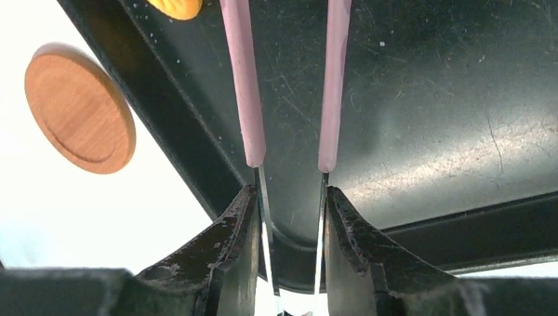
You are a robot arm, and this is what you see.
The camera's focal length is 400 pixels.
Not the pixel distance, the real one: how far is pixel (187,156) from pixel (508,6)? Measure in cm. Leave out the unit.
17.3
I need to know if pixel (525,219) is closer than 7 centimeters to the camera. True or false?
False.
Which of pixel (228,150) and pixel (508,6) is at the greater distance from the camera?
pixel (228,150)
Let me know the depth of pixel (70,168). Measure in cm. Leave out the unit.
31.9
Camera-to-pixel (187,156) range? Measure in cm. Leave out the unit.
23.2
